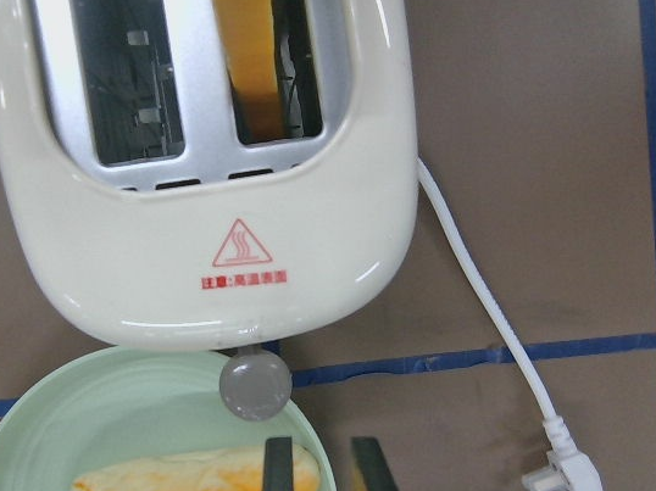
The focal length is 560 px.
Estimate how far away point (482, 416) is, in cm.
33.2
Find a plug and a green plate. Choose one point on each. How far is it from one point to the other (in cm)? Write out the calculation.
Plug: at (567, 483), depth ≈ 31.9 cm
Green plate: at (118, 403), depth ≈ 31.8 cm
Offset across the image ≈ 25.8 cm
Depth offset = 31.9 - 31.8 = 0.1 cm
Straight-line distance = √(offset across the image² + depth offset²) = √(25.8² + 0.1²) = 25.8 cm
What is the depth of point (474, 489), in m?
0.33
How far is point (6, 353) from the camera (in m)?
0.32
